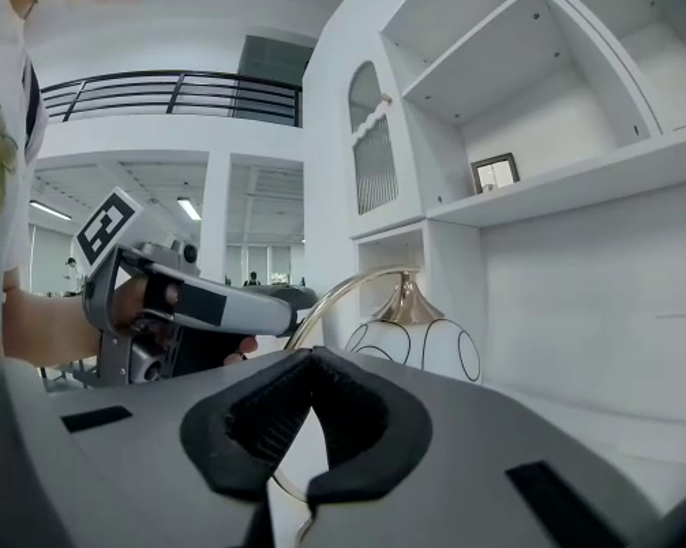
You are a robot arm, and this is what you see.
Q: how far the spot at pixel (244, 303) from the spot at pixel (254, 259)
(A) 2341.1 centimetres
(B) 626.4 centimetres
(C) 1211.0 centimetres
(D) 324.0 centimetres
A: (D) 324.0 centimetres
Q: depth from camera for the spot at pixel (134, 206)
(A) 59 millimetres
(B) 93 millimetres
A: (B) 93 millimetres
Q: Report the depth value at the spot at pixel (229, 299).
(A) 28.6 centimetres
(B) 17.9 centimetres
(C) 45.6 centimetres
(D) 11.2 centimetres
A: (D) 11.2 centimetres
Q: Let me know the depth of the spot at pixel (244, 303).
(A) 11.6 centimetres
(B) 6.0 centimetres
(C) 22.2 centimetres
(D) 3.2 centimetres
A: (A) 11.6 centimetres
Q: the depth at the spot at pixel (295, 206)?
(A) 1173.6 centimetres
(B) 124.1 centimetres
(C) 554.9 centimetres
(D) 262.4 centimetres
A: (D) 262.4 centimetres
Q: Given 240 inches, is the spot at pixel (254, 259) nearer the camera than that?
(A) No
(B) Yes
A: (B) Yes
